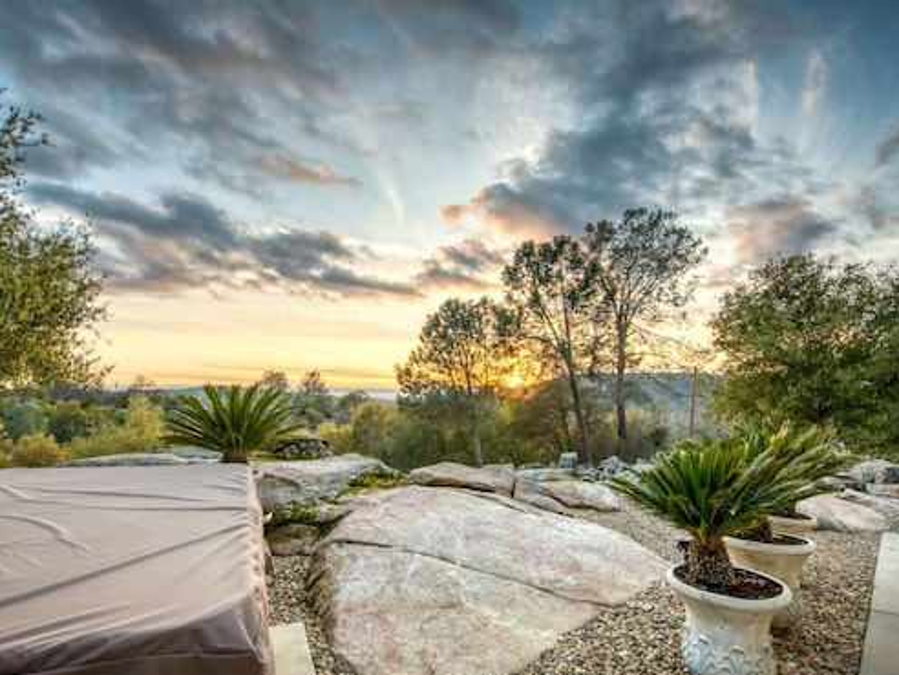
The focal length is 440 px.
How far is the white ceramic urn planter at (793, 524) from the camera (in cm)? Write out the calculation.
Edge pixels: (770, 527), (817, 522)
True size ~ 32.0 cm
Size in the image = sqrt((817 - 770)**2 + (527 - 522)**2) = 47 px
Distance from the camera = focal length * true size / size in the image = 440 * 32.0 / 47 = 299.6 cm
